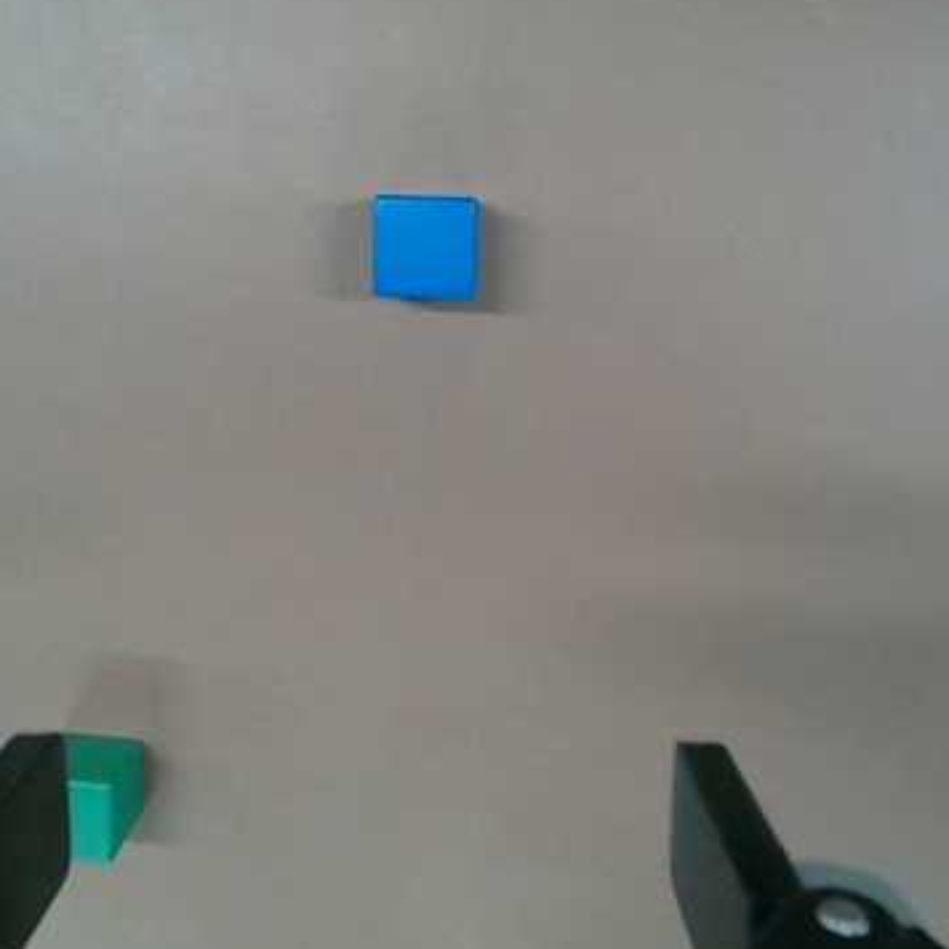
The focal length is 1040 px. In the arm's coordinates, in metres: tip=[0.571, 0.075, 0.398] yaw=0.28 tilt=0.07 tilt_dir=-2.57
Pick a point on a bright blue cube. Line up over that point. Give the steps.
Bright blue cube: at (422, 233)
Going straight down, the gripper lands at: (469, 400)
Gap right in the image ≈ -0.021 m
Gap up in the image ≈ 0.089 m
Image right, in the arm's axes = (cos(yaw), sin(yaw)) = (cos(0.28), sin(0.28)) = (0.961, 0.276)
Image up, in the arm's axes = (-sin(yaw), cos(yaw)) = (-0.276, 0.961)
Move = gap right × image right + gap up × image up = -0.021 × (0.961, 0.276) + 0.089 × (-0.276, 0.961) = (-0.045, 0.080) m
New position = tip + move = (0.571, 0.075) + (-0.045, 0.080) = (0.526, 0.155) m
Length of the move = √((-0.045)² + 0.080²) = 0.092 m
Lined up already (within 0.02 m)? 0.092 ≥ 0.02, so no
